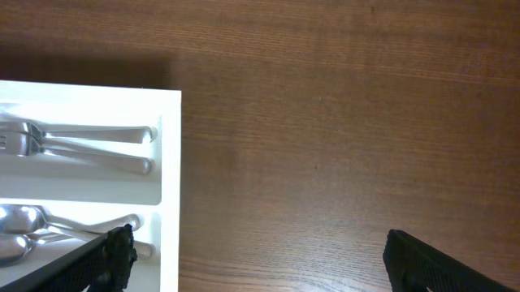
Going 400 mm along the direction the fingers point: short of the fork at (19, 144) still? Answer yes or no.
No.

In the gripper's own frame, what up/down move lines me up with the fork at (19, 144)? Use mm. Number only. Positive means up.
-52

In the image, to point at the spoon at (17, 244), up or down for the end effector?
down

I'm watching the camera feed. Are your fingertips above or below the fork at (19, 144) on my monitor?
Below.

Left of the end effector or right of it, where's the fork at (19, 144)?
left

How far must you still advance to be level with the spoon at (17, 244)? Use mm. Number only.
153

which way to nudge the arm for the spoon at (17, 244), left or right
left

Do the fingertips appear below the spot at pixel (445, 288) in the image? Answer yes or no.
No.

